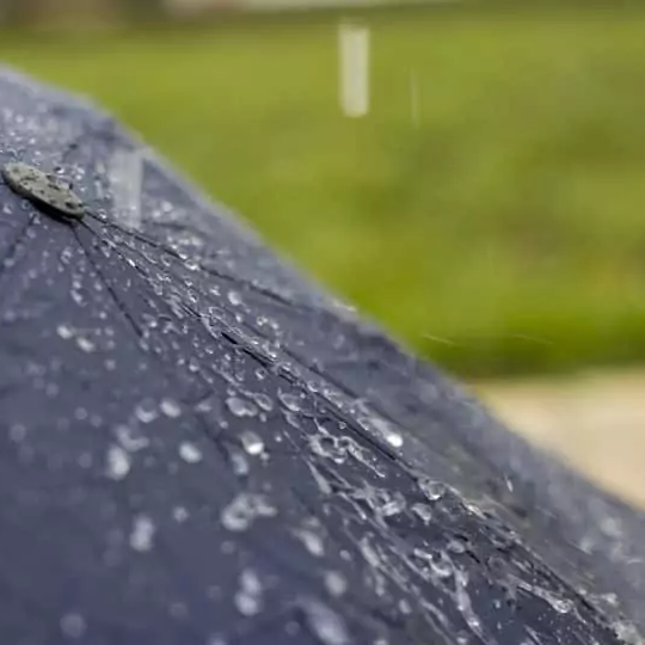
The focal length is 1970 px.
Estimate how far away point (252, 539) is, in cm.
51.2
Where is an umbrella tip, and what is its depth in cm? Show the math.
Pixel: (44, 190)
Endpoints: (4, 166), (84, 214)
Apparent size = √((84 − 4)² + (214 − 166)²) = 93 px
Physical size ≈ 2.7 cm
Distance from the camera = focal length × physical size ÷ apparent size = 1970 × 2.7 ÷ 93 = 57.2 cm
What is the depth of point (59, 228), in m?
0.565
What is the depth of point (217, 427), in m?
0.535
